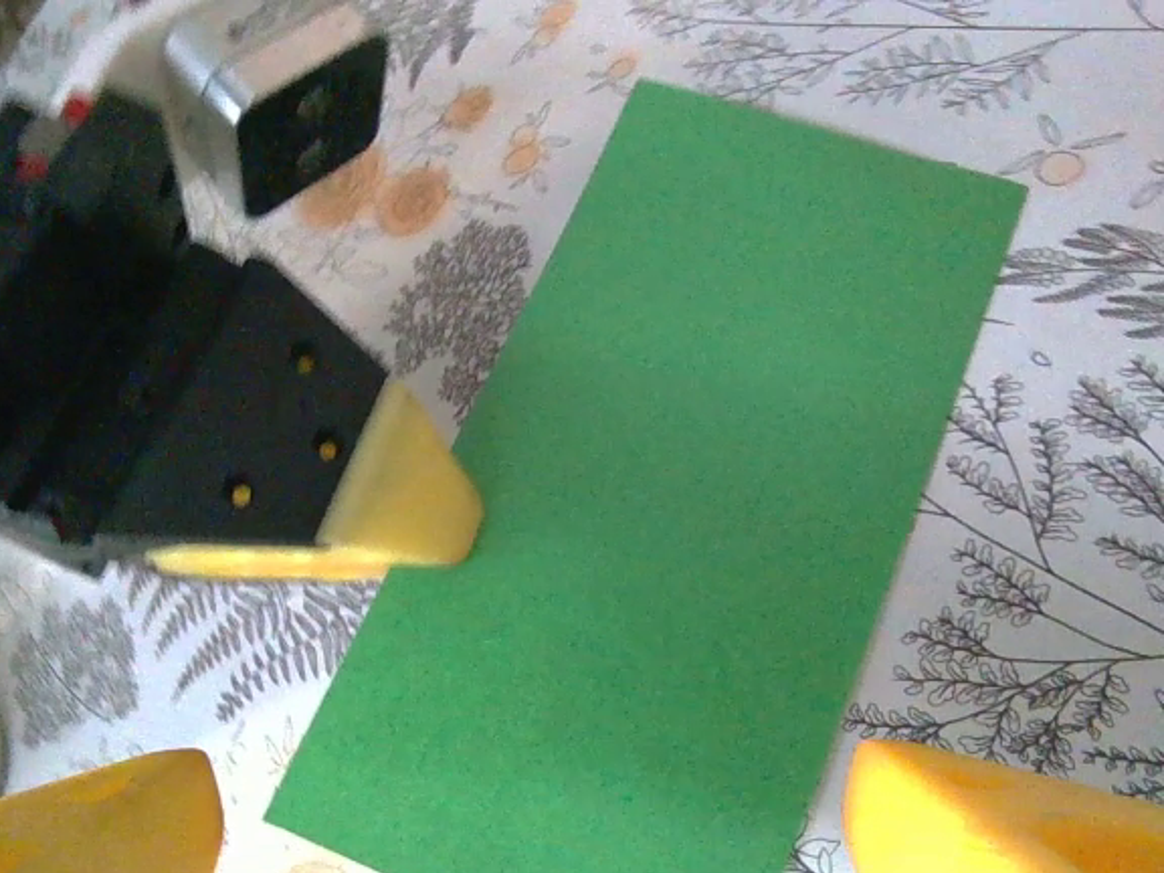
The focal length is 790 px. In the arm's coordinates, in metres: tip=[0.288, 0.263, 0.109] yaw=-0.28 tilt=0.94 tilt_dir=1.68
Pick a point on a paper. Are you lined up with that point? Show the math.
Paper: at (572, 728)
Spot straight below the gripper: (709, 799)
Offset right in the image ≈ -0.024 m
Offset up in the image ≈ 0.014 m
Image right, in the arm's axes = (cos(yaw), sin(yaw)) = (cos(-0.28), sin(-0.28)) = (0.961, -0.276)
Image up, in the arm's axes = (-sin(yaw), cos(yaw)) = (0.276, 0.961)
Move = offset right × image right + offset up × image up = -0.024 × (0.961, -0.276) + 0.014 × (0.276, 0.961) = (-0.019, 0.020) m
Goal = tip + move = (0.288, 0.263) + (-0.019, 0.020) = (0.269, 0.283) m
Length of the move = √((-0.019)² + 0.020²) = 0.028 m
Lined up (within 0.02 m)? 0.028 ≥ 0.02, so no
